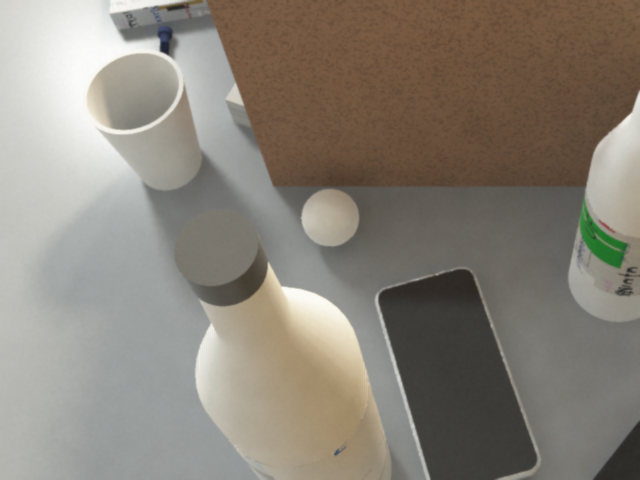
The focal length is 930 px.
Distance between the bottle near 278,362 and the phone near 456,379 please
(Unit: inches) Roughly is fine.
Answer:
Roughly 10 inches.
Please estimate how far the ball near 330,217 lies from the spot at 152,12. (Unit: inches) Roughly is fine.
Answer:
Straight line: 11 inches.
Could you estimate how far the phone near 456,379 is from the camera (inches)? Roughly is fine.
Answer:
23 inches from the camera.
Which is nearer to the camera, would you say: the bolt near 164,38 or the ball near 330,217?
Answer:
The ball is closer to the camera.
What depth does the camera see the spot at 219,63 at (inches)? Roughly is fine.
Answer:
30 inches, roughly.
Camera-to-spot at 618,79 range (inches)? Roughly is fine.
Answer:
It's roughly 21 inches from the lens.
